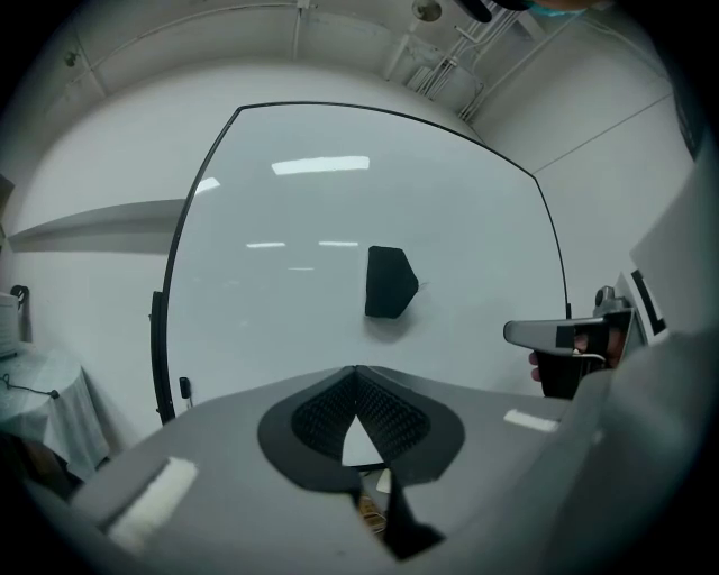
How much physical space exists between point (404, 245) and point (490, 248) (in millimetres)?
234

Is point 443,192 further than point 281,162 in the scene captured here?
Yes

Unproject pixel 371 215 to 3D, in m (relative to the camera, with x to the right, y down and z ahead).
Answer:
(0.024, -0.133, 0.303)

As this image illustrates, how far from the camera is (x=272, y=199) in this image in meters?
0.279

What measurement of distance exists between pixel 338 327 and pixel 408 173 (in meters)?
0.360

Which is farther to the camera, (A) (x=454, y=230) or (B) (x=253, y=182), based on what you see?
(A) (x=454, y=230)

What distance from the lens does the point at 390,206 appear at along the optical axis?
31.2 centimetres

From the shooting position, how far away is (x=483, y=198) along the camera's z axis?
0.368m

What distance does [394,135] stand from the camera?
0.353 metres

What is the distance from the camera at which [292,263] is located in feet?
0.881

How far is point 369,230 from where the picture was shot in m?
0.297

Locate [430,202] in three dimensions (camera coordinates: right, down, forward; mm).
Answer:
(158, -181, 331)

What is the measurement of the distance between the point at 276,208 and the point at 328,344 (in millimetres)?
257

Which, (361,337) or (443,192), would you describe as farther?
(443,192)

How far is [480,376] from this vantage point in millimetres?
292

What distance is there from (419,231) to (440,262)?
73mm

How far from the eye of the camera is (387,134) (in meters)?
0.350
